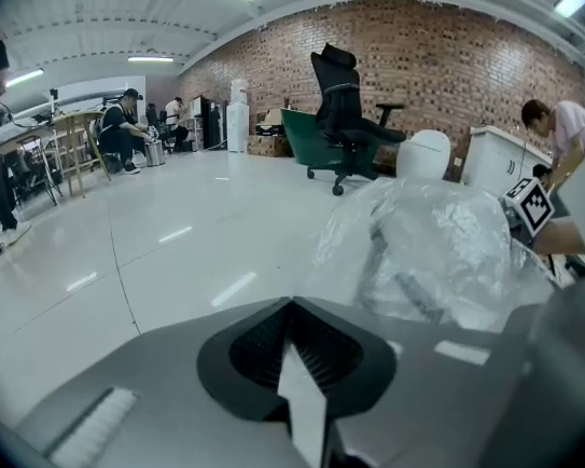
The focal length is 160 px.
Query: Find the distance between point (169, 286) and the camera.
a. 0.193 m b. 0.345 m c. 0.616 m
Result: b
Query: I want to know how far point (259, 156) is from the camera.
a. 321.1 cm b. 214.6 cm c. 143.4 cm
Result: b
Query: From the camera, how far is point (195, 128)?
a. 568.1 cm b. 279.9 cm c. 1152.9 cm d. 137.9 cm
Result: b
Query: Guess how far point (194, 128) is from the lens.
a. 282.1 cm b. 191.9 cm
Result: a
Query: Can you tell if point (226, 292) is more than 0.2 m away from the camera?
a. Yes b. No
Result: a
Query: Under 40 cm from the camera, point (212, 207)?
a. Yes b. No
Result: b
